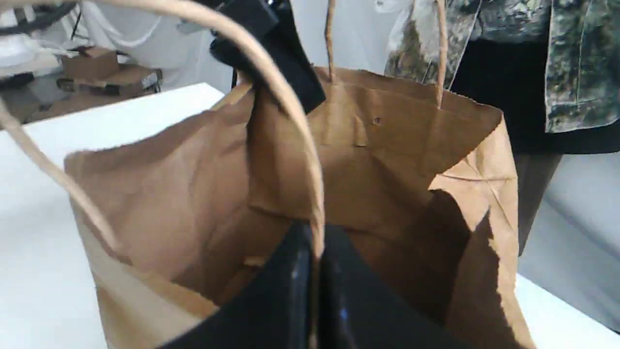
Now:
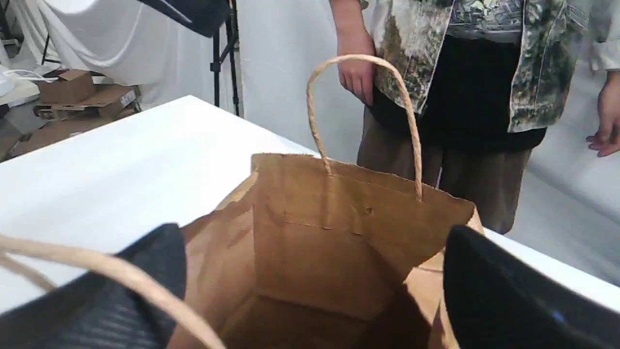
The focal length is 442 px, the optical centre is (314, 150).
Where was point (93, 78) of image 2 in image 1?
[118, 57]
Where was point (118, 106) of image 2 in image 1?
[139, 87]
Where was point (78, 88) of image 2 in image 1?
[102, 66]
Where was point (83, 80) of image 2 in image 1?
[108, 58]
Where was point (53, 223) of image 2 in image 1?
[45, 200]
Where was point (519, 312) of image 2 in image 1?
on the gripper
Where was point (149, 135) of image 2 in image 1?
[157, 121]
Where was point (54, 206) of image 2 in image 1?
[50, 182]
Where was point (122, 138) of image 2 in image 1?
[129, 121]
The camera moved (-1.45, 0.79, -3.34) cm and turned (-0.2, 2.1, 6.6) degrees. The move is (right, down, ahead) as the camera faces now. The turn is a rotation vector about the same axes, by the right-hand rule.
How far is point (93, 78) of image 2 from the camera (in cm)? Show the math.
Same point in image 1: (118, 57)
Lens distortion: small
Without the rotation = (118, 57) rotated by (0.2, -2.1, -6.6) degrees = (88, 78)
Shift in x = 88 - 93 = -5 px, too small to triangulate
Estimated depth: about 304.3 cm
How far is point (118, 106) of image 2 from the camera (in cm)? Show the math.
Same point in image 1: (139, 87)
Lens distortion: small
Without the rotation = (139, 87) rotated by (0.2, -2.1, -6.6) degrees = (114, 106)
Shift in x = 114 - 118 = -4 px, too small to triangulate
Estimated depth: about 295.1 cm
